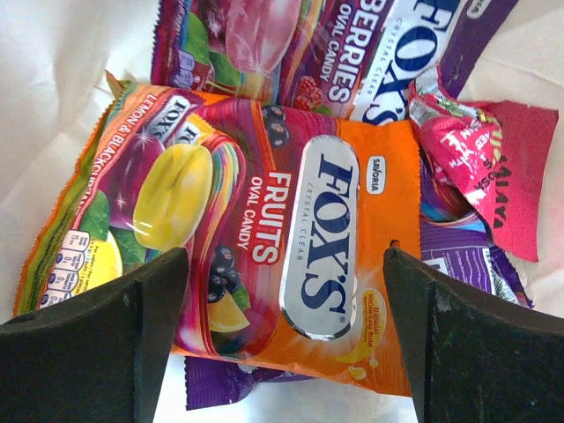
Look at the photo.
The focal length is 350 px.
As the crow flies, the pink packet at (480, 163) to the spot at (411, 239) is 4.9 centimeters.
As the crow flies, the spot at (123, 298) to the spot at (356, 372) is 10.4 centimeters.
As the crow flies, the spot at (526, 92) to the spot at (276, 146) is 13.8 centimeters.
As the crow flies, the spot at (59, 383) to the spot at (42, 90) is 15.5 centimeters.
The spot at (411, 239) appears at a camera distance of 17.2 centimeters.
Looking through the camera, the pink packet at (480, 163) is about 16.6 centimeters away.
From the lens, the spot at (59, 383) is about 6.6 centimeters away.
